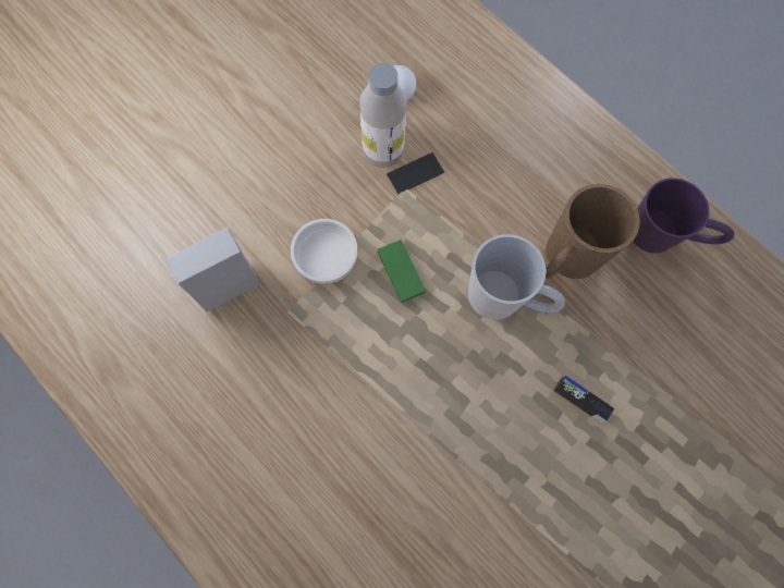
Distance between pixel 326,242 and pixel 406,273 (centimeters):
10 cm
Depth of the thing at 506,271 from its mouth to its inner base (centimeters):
9 cm
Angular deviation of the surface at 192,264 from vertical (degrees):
90°
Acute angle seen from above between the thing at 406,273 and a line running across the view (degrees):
66°
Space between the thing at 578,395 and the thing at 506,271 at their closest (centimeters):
7 cm
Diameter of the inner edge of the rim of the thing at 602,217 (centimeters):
7 cm
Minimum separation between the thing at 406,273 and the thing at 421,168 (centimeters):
6 cm
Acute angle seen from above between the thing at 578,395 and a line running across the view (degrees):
36°
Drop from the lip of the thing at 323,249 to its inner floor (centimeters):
2 cm
